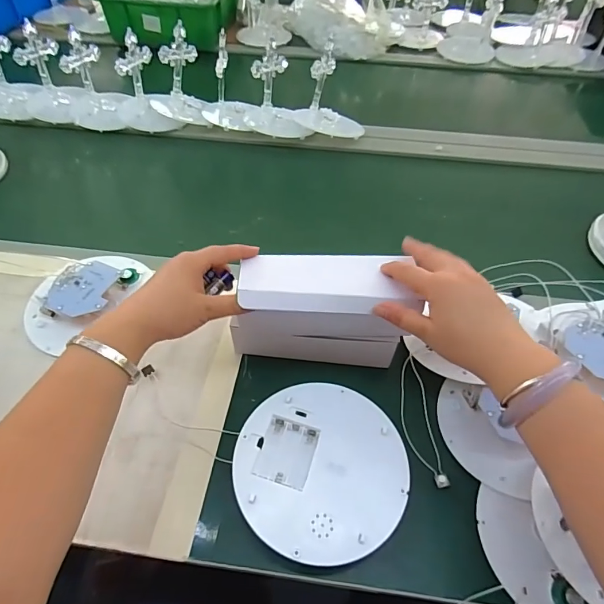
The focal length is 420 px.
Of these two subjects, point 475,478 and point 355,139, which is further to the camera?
point 355,139

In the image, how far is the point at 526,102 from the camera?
997mm

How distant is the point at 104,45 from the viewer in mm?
939

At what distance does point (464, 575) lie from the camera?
334 mm

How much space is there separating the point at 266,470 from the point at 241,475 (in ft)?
0.073

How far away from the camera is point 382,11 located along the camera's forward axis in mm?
947

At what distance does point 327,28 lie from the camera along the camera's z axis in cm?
92.4

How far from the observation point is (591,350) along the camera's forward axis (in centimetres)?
37.6

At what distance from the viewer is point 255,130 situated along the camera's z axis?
72.6 cm

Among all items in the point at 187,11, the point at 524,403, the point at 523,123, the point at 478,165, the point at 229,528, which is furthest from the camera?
the point at 523,123

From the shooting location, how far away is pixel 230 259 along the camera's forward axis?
39.2cm

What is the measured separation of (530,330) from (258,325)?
0.285 m

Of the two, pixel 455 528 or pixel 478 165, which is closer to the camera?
pixel 455 528

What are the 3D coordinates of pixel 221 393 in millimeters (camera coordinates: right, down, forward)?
(-85, 97, 434)

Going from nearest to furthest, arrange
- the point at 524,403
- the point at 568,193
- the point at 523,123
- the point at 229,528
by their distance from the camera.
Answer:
the point at 524,403 < the point at 229,528 < the point at 568,193 < the point at 523,123

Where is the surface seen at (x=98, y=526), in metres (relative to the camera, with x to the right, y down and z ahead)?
(-0.175, 0.194, 0.351)

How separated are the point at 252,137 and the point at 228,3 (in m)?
0.472

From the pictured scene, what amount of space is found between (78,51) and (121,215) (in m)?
0.275

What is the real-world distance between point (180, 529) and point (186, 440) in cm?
7.8

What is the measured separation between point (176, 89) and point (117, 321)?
58.4 cm

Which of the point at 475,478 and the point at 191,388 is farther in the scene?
the point at 191,388

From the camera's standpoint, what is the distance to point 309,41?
0.940 metres

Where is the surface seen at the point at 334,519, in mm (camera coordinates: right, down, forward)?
(26, 179, 336)
